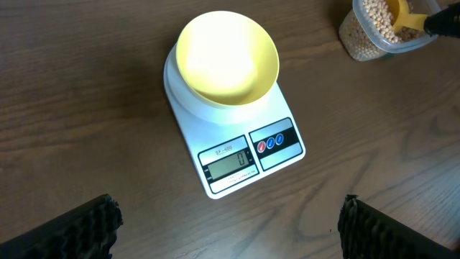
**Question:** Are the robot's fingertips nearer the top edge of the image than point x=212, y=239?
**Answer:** yes

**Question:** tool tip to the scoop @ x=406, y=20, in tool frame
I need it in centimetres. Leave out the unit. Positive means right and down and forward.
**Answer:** (25.2, -6.7, 29.8)

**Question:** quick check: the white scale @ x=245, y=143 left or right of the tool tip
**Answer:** right

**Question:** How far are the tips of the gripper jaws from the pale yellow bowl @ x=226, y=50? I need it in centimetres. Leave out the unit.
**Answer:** 25.0

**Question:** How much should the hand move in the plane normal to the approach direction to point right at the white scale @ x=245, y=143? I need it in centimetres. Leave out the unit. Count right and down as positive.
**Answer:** (1.8, 7.9)

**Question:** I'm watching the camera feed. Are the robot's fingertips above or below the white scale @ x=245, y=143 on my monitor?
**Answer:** below

